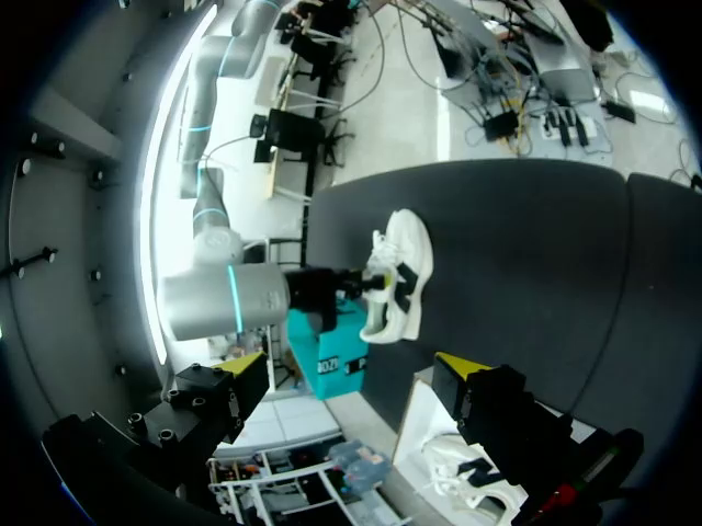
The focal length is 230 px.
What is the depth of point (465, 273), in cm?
38.1
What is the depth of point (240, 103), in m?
2.472
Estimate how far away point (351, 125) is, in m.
2.250
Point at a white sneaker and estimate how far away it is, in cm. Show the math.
Position in the image: (403, 254)
Edges: (392, 341), (405, 210)
Apparent span = sqrt((405 - 392)^2 + (341 - 210)^2) = 132 px
Physical span: about 27.2 cm
Depth = focal length * physical span / apparent span = 230 * 27.2 / 132 = 47.4 cm
